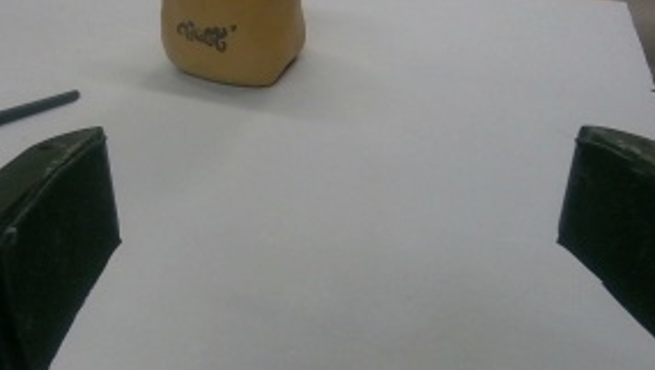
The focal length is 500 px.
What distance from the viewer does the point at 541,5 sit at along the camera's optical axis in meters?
0.365

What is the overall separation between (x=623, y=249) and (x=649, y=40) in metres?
2.003

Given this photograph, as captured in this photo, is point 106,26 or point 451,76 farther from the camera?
point 106,26

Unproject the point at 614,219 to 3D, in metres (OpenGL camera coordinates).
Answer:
(0.048, -0.006, -0.086)

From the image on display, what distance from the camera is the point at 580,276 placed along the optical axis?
188 millimetres

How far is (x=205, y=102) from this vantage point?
0.276 metres

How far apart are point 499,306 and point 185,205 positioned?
13.3cm

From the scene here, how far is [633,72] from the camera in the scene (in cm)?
29.4

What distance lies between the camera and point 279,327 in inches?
6.84

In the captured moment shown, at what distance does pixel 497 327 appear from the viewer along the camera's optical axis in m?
0.173

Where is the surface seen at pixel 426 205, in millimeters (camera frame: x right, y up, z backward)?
(41, -9, -214)

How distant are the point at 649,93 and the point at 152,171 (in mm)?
267

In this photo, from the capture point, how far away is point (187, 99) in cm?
27.9

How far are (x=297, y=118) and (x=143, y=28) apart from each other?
0.527ft

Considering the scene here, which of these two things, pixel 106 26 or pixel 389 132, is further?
pixel 106 26

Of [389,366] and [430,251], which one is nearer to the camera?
[389,366]

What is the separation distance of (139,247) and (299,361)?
3.28 inches

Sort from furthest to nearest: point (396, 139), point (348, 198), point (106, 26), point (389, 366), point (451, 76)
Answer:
point (106, 26) > point (451, 76) > point (396, 139) > point (348, 198) > point (389, 366)

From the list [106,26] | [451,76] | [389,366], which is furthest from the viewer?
[106,26]

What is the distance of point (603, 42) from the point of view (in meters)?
0.321

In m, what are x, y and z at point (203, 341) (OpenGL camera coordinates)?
(-0.042, -0.053, -0.170)

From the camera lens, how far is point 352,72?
29.9 cm

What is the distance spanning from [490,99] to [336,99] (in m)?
0.083
